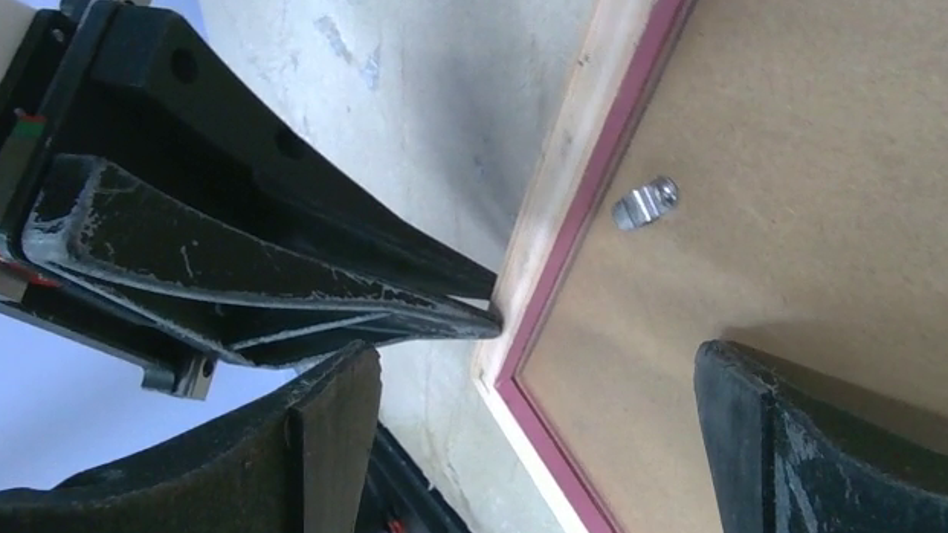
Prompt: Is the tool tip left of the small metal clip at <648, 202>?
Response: yes

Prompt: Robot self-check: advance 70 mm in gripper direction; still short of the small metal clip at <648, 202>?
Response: no

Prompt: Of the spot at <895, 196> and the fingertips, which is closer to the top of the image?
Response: the spot at <895, 196>

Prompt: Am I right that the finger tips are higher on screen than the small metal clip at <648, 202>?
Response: no

